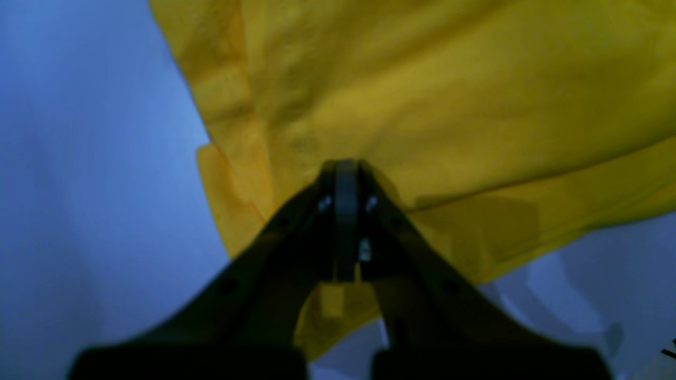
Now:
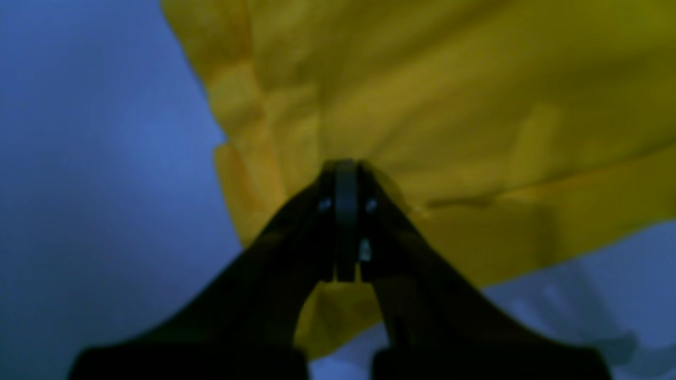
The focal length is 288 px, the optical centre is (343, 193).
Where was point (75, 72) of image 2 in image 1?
out of view
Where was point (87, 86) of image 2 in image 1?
out of view
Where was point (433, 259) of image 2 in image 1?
on the gripper
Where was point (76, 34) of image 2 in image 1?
out of view
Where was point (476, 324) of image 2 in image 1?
on the gripper
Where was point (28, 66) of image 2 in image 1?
out of view
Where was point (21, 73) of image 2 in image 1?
out of view
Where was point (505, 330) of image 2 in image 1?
on the gripper
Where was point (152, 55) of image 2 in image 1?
out of view
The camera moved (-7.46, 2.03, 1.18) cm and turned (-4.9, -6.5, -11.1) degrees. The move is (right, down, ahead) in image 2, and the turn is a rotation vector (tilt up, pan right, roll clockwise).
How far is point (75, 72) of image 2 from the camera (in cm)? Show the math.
Match in image 1: out of view, so can't triangulate
Depth ≈ 14.4 cm
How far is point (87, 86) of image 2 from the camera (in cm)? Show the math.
Match in image 1: out of view, so can't triangulate
Depth ≈ 14.4 cm
